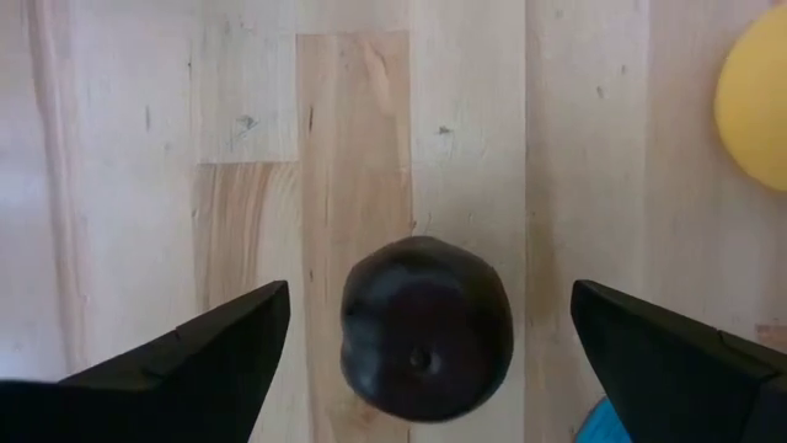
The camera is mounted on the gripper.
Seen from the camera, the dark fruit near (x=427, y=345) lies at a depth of 11 cm.
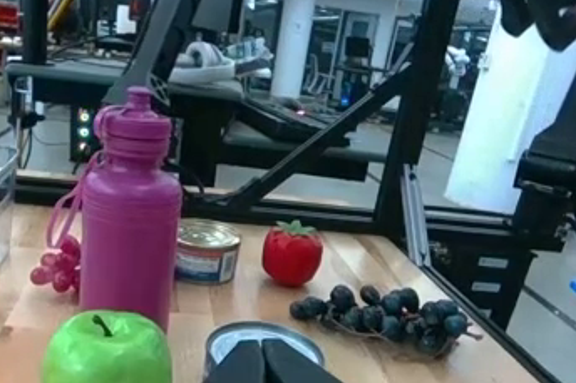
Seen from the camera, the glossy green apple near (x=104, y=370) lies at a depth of 30 cm.
